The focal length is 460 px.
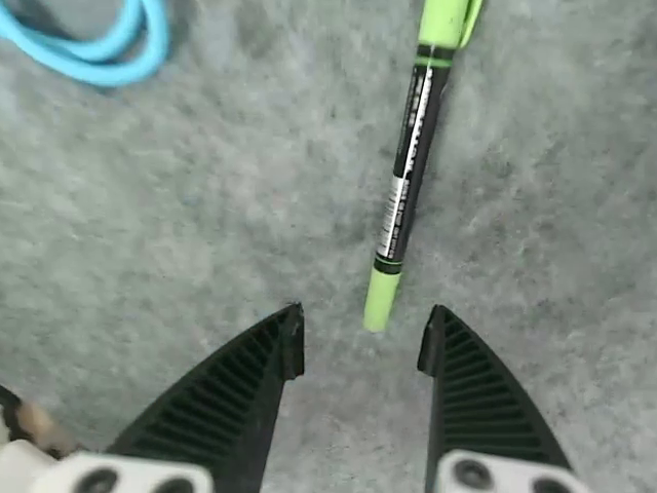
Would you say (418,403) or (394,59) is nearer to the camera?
(394,59)

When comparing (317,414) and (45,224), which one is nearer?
(45,224)

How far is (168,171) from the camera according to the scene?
0.163 meters

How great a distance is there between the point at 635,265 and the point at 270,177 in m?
0.139

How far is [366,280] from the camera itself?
17.8cm

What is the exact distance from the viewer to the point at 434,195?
0.164 m

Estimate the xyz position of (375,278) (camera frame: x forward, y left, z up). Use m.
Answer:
(0.169, -0.013, -0.012)

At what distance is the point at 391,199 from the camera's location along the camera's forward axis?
0.158 metres

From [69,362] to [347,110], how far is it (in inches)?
6.14

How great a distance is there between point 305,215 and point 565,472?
115mm

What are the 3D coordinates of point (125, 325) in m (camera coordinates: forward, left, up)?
(0.188, 0.086, -0.032)

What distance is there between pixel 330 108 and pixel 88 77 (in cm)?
7.6

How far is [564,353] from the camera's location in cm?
19.1

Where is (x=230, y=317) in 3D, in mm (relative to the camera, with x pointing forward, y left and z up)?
(186, 43, -28)

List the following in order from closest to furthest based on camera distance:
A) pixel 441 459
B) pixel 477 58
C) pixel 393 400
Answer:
pixel 441 459 → pixel 477 58 → pixel 393 400

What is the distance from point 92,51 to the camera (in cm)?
14.6

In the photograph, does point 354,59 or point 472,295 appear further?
point 472,295

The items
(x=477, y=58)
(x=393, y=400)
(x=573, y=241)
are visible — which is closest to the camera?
(x=477, y=58)

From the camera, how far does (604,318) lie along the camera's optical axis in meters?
0.184

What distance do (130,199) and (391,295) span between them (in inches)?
3.97

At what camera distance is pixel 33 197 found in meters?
0.167

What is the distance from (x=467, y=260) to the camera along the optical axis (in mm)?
174

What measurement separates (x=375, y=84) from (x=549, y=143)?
6.2 centimetres
